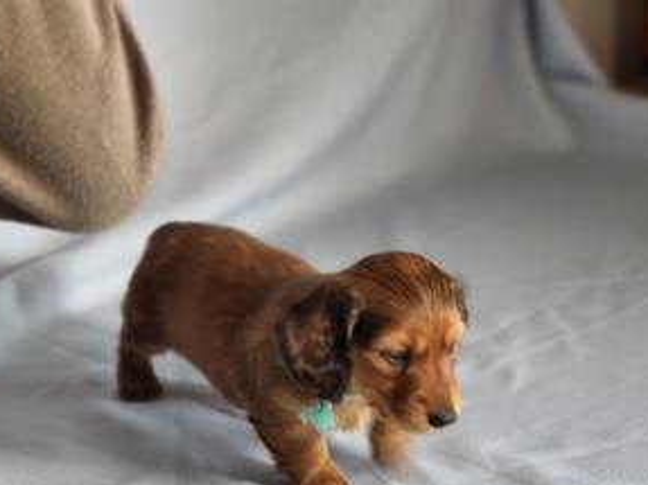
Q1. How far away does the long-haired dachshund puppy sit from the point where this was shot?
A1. 4.3 feet

